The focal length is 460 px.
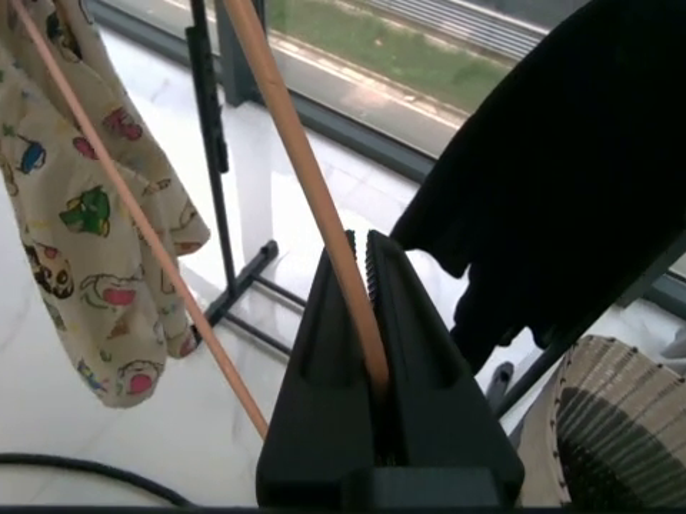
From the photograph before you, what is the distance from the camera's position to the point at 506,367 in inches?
49.70

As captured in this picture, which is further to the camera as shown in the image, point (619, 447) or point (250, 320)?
point (250, 320)

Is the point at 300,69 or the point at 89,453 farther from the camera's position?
the point at 300,69

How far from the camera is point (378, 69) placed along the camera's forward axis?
61.13 inches

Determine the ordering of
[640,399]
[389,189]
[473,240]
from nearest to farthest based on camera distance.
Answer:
[473,240]
[640,399]
[389,189]

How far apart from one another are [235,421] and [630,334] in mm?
1148

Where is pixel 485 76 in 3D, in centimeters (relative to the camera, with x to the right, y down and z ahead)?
(41.2, -52.8, 136.4)

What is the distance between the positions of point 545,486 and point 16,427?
108.3 cm

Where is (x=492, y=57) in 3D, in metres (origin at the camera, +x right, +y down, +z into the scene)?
(0.421, -0.566, 1.324)

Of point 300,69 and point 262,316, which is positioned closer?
point 262,316

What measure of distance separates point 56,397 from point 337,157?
1161mm

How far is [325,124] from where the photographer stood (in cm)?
173.1

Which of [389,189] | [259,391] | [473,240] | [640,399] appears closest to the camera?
[473,240]

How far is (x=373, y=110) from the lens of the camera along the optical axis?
1.666 metres

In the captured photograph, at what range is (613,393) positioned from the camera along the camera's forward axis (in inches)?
35.00

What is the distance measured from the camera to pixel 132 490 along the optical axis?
95.3cm

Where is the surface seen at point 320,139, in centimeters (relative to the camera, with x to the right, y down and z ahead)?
(-8.8, -44.8, 175.3)

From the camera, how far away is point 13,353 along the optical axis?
43.39 inches

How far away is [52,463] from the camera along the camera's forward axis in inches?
37.50

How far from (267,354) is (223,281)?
27.3 cm

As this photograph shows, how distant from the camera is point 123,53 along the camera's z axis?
2039 mm

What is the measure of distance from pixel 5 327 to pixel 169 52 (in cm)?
137.9

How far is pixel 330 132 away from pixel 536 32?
30.32 inches
